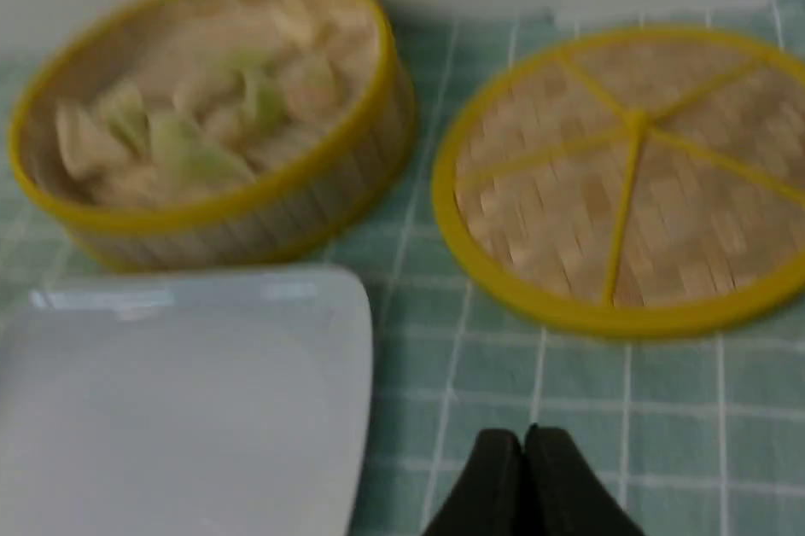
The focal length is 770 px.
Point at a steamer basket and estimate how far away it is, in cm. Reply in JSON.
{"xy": [264, 222], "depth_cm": 46.2}
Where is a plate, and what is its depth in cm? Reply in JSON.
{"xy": [158, 452], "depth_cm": 42.7}
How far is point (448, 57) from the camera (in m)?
0.583
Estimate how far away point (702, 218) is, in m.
0.426
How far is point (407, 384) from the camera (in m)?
0.427
